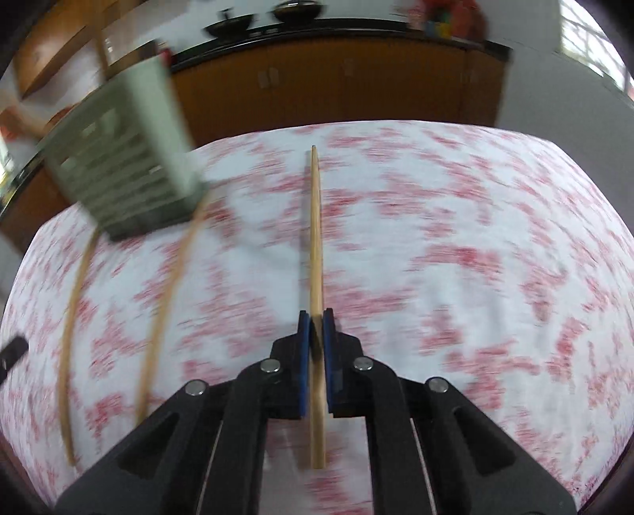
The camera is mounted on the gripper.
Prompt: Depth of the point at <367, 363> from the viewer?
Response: 7.8 centimetres

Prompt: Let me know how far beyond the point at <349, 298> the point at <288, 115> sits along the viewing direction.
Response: 101.6 centimetres

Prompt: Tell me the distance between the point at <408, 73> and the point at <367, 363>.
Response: 148.0 centimetres

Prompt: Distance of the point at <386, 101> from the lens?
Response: 113.1 centimetres

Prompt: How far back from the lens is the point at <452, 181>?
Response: 19.9 centimetres

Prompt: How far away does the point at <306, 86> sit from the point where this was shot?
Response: 102.8 centimetres

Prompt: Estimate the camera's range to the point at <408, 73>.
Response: 98.5 centimetres

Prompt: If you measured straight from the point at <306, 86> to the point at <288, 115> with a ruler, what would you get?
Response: 19.6 centimetres

